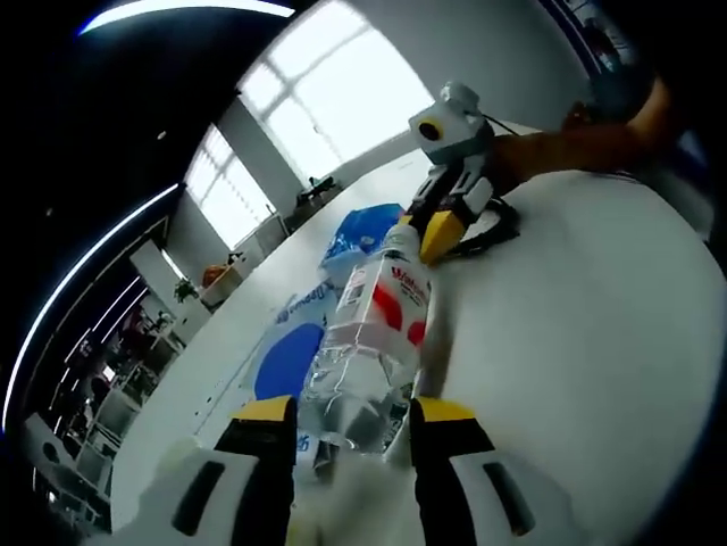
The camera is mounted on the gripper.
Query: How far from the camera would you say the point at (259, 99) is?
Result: About 2222 mm from the camera.
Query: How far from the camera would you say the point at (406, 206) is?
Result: About 495 mm from the camera.
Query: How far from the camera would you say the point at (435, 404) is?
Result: About 97 mm from the camera.
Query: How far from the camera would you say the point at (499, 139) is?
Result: About 205 mm from the camera.
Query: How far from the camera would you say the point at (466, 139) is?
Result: About 191 mm from the camera.
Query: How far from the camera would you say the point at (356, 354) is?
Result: About 120 mm from the camera.
